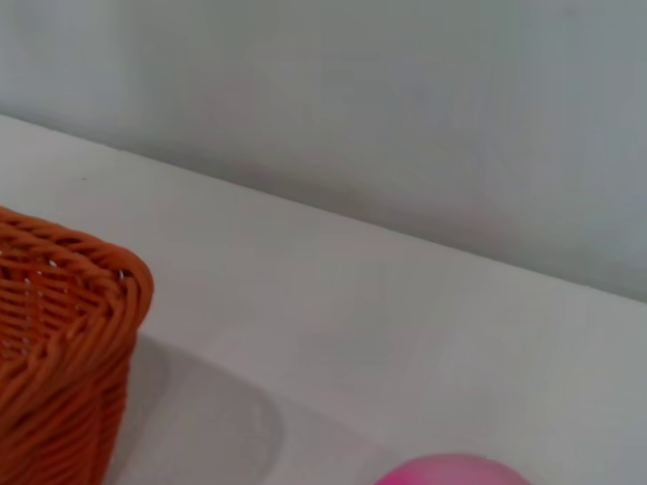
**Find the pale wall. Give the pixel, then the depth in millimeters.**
(404,99), 397 millimetres

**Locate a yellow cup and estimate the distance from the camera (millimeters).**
not in view

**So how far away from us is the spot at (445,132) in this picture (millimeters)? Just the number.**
397

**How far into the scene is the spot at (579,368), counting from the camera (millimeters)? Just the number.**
361

